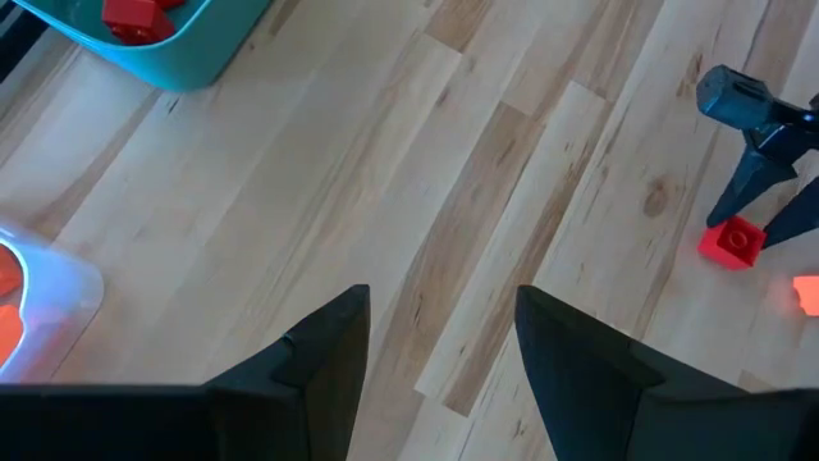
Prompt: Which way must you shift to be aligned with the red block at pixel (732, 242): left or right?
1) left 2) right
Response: 2) right

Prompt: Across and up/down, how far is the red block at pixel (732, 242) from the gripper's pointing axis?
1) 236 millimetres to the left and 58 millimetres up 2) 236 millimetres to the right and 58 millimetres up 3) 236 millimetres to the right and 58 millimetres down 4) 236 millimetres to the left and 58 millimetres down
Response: 3) 236 millimetres to the right and 58 millimetres down

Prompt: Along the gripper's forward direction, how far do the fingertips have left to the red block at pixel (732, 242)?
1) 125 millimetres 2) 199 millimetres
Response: 2) 199 millimetres

